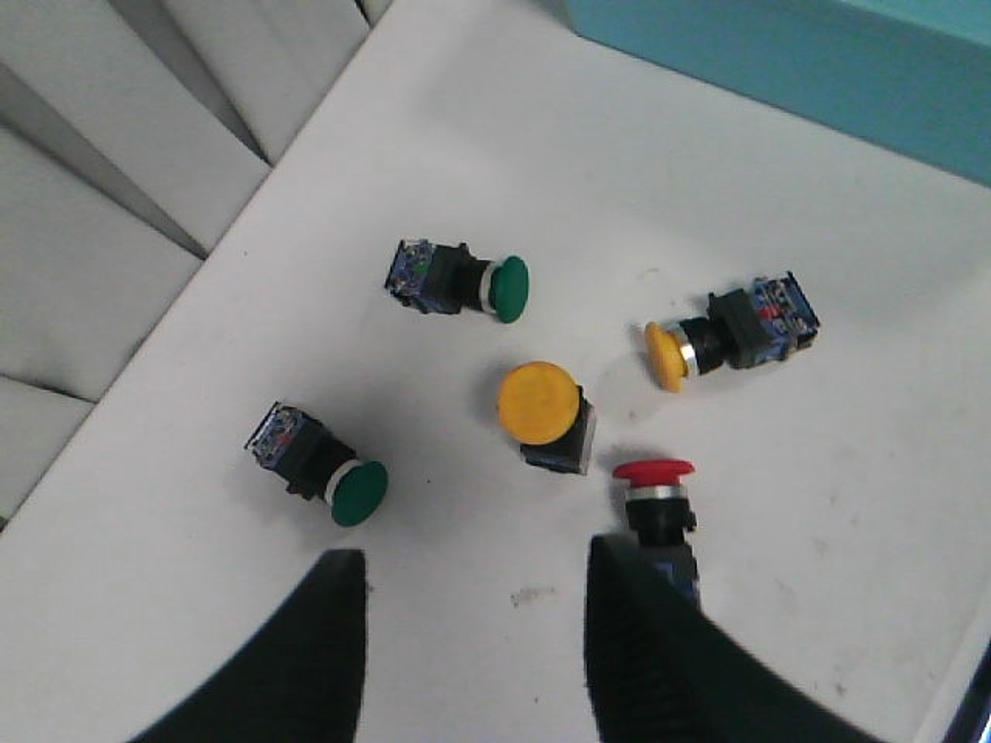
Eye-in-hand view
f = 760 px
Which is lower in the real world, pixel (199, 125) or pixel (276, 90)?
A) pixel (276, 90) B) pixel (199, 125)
A)
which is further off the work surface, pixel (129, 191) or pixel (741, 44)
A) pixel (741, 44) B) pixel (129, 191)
B)
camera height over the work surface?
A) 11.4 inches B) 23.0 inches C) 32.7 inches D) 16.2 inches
D)
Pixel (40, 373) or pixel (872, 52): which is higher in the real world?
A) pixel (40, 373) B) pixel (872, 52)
B)
